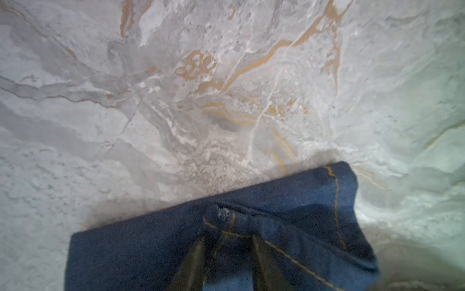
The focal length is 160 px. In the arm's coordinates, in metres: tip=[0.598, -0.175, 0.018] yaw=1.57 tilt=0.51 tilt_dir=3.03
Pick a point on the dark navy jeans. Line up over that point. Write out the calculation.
Dark navy jeans: at (298, 209)
Going straight down, the gripper lands at: (226, 244)
Gap right in the picture ≈ 0.043 m
Gap up in the picture ≈ 0.018 m
Picture right, in the arm's axes = (cos(yaw), sin(yaw)) = (cos(1.57), sin(1.57)) = (0.001, 1.000)
Picture up, in the arm's axes = (-sin(yaw), cos(yaw)) = (-1.000, 0.001)
Move = gap right × picture right + gap up × picture up = 0.043 × (0.001, 1.000) + 0.018 × (-1.000, 0.001) = (-0.018, 0.043) m
New position = tip + move = (0.598, -0.175) + (-0.018, 0.043) = (0.580, -0.132) m
Length of the move = √((-0.018)² + 0.043²) = 0.047 m
Lined up already (within 0.02 m)? 0.047 ≥ 0.02, so no
